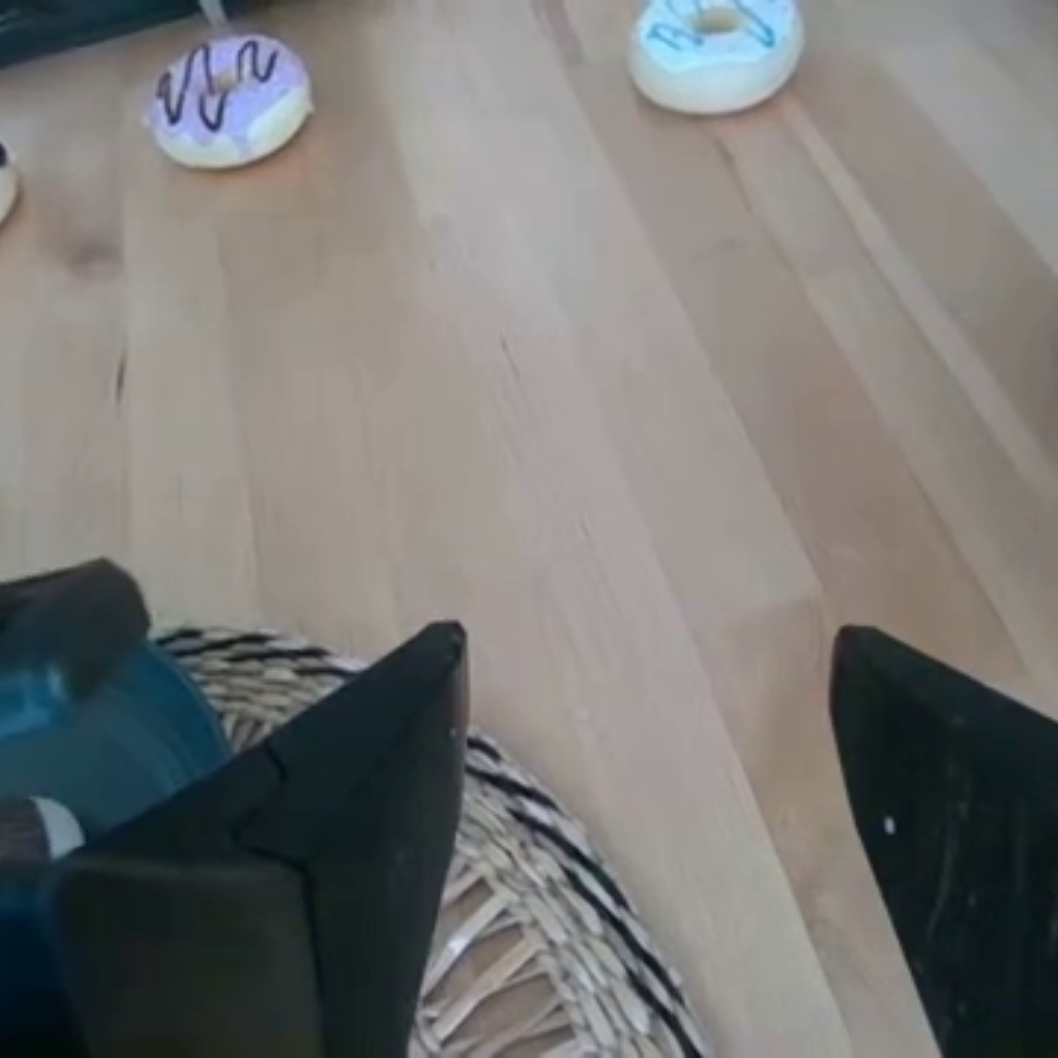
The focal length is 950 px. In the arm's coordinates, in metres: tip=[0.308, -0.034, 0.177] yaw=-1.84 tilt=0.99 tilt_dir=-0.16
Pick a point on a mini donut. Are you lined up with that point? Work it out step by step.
Mini donut: at (718, 48)
Spot straight below the gripper: (709, 988)
Gap right in the picture ~ 0.037 m
Gap up in the picture ~ 0.394 m
Picture right, in the arm's axes = (cos(yaw), sin(yaw)) = (cos(-1.84), sin(-1.84)) = (-0.266, -0.964)
Picture up, in the arm's axes = (-sin(yaw), cos(yaw)) = (0.964, -0.266)
Move = gap right * picture right + gap up * picture up = 0.037 * (-0.266, -0.964) + 0.394 * (0.964, -0.266) = (0.370, -0.140) m
New position = tip + move = (0.308, -0.034) + (0.370, -0.140) = (0.678, -0.174) m
Length of the move = sqrt(0.370**2 + (-0.140)**2) = 0.396 m
Lined up (within 0.02 m)? 0.396 >= 0.02, so no
